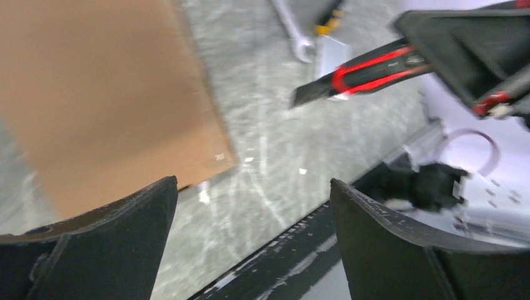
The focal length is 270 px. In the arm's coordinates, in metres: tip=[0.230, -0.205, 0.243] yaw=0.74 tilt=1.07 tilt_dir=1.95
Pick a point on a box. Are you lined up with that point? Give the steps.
Box: at (113, 120)
Spot straight below the gripper: (160, 176)
Gap right in the image ~ -0.060 m
Gap up in the image ~ 0.055 m
Image right, in the arm's axes = (cos(yaw), sin(yaw)) = (cos(0.74), sin(0.74)) = (0.738, 0.674)
Image up, in the arm's axes = (-sin(yaw), cos(yaw)) = (-0.674, 0.738)
Move = gap right * image right + gap up * image up = -0.060 * (0.738, 0.674) + 0.055 * (-0.674, 0.738) = (-0.081, 0.000) m
New position = tip + move = (0.230, -0.205) + (-0.081, 0.000) = (0.149, -0.205) m
Distance to move = sqrt((-0.081)**2 + 0.000**2) = 0.081 m
Lined up (within 0.02 m)? 0.081 >= 0.02, so no
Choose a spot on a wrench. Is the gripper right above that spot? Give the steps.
Wrench: at (302, 44)
Spot straight below the gripper: (160, 176)
Gap right in the image ~ 0.220 m
Gap up in the image ~ 0.226 m
Image right, in the arm's axes = (cos(yaw), sin(yaw)) = (cos(0.74), sin(0.74)) = (0.738, 0.674)
Image up, in the arm's axes = (-sin(yaw), cos(yaw)) = (-0.674, 0.738)
Move = gap right * image right + gap up * image up = 0.220 * (0.738, 0.674) + 0.226 * (-0.674, 0.738) = (0.010, 0.315) m
New position = tip + move = (0.230, -0.205) + (0.010, 0.315) = (0.240, 0.110) m
Distance to move = sqrt(0.010**2 + 0.315**2) = 0.315 m
Lined up (within 0.02 m)? 0.315 >= 0.02, so no
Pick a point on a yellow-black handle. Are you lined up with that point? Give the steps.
Yellow-black handle: at (328, 22)
Spot straight below the gripper: (160, 176)
Gap right in the image ~ 0.260 m
Gap up in the image ~ 0.269 m
Image right, in the arm's axes = (cos(yaw), sin(yaw)) = (cos(0.74), sin(0.74)) = (0.738, 0.674)
Image up, in the arm's axes = (-sin(yaw), cos(yaw)) = (-0.674, 0.738)
Move = gap right * image right + gap up * image up = 0.260 * (0.738, 0.674) + 0.269 * (-0.674, 0.738) = (0.011, 0.374) m
New position = tip + move = (0.230, -0.205) + (0.011, 0.374) = (0.241, 0.169) m
Distance to move = sqrt(0.011**2 + 0.374**2) = 0.374 m
Lined up (within 0.02 m)? 0.374 >= 0.02, so no
